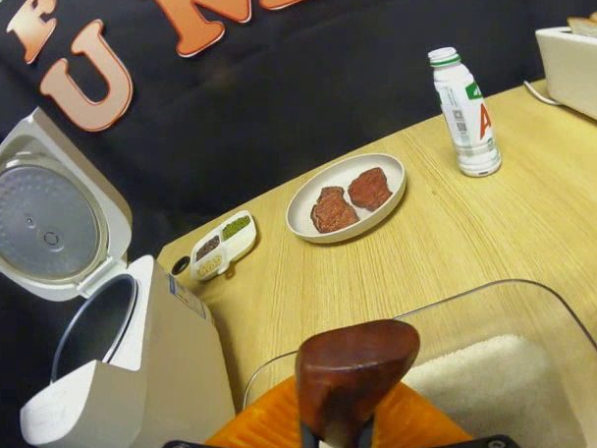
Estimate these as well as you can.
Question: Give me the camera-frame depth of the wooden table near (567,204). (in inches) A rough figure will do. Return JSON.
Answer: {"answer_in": 10}

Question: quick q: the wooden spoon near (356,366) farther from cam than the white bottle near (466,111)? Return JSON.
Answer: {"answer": false}

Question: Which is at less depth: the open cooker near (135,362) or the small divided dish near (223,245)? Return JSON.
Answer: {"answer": "open cooker"}

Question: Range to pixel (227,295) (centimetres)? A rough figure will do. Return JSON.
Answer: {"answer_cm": 50}

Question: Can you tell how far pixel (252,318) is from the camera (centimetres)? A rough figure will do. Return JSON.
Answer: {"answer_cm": 42}

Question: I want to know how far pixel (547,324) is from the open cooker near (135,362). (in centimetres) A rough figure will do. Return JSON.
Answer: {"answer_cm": 34}

